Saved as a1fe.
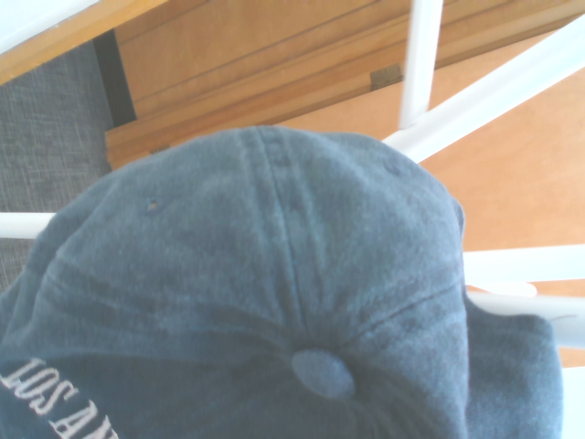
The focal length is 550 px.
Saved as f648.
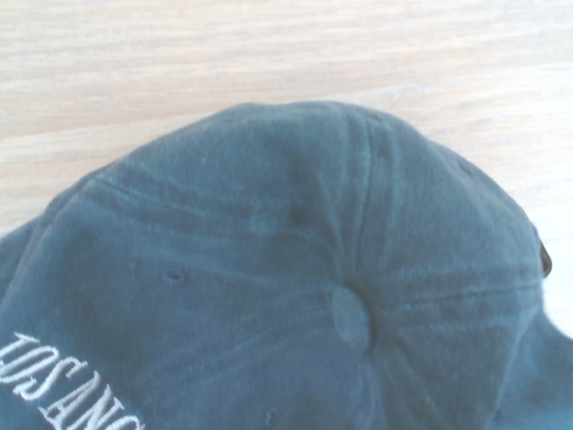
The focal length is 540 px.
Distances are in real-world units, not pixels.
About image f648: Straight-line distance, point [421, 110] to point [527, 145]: 0.04 m.
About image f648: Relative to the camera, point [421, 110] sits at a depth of 0.20 m.
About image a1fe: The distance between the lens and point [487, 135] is 1.75 m.
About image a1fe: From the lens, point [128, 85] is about 2.60 m away.
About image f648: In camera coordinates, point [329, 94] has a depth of 0.20 m.
